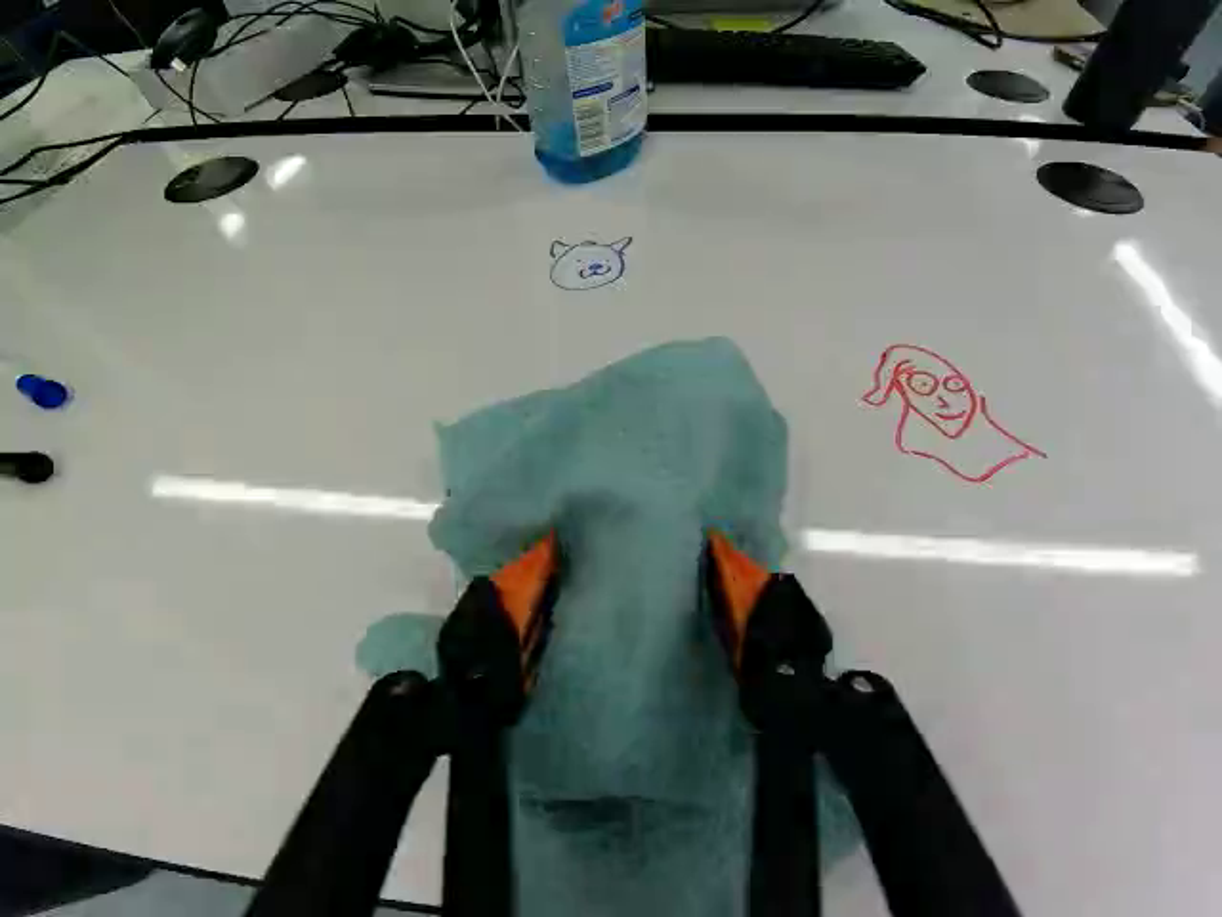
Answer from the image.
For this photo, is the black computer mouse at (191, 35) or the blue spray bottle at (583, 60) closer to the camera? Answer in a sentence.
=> Pretty sure it's the blue spray bottle.
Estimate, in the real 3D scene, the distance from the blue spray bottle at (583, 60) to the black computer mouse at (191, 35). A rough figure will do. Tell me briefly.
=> About 509 mm apart.
